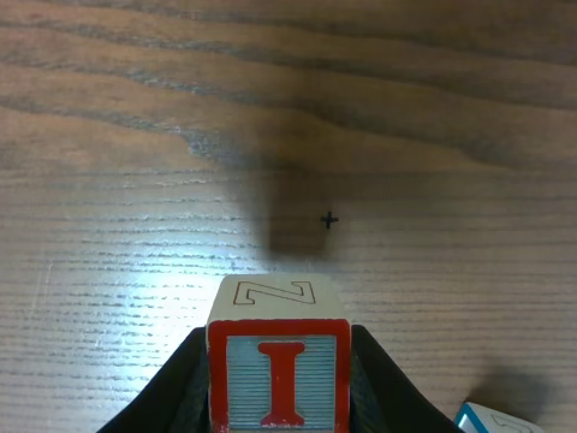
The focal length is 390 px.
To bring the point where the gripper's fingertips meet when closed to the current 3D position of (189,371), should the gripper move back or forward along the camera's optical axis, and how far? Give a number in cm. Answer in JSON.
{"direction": "back", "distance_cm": 2.2}

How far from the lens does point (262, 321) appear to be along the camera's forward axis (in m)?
0.09

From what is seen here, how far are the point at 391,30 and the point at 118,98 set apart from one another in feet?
0.30

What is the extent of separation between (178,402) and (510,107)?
13.2 cm

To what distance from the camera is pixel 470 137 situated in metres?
0.13

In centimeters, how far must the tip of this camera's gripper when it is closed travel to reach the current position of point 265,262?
5.0

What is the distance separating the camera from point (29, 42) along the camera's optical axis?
0.12 metres

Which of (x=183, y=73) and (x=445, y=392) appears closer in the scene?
(x=183, y=73)

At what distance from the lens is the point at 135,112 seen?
0.426 feet

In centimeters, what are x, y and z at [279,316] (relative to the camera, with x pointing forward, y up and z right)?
(8.7, -2.2, -0.2)

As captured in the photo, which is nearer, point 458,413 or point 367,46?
point 367,46

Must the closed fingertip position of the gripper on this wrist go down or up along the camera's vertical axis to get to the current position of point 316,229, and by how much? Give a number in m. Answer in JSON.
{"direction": "up", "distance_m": 0.030}

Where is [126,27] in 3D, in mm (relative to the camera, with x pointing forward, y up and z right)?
(124, 62, -53)

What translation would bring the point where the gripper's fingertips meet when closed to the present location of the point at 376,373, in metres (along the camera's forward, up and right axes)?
(-0.024, 0.006, 0.020)

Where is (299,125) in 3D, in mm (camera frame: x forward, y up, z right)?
(131, 31, 4)

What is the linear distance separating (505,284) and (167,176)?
12.7 cm

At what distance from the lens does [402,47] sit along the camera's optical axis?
12.7 cm

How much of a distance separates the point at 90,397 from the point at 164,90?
4.81 inches

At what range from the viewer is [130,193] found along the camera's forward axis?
0.443 feet

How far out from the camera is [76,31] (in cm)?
12.4

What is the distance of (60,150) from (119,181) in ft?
0.07

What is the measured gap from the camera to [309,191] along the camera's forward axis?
136 millimetres

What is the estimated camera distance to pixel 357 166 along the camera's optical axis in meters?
0.13

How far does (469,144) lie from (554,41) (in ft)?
0.13
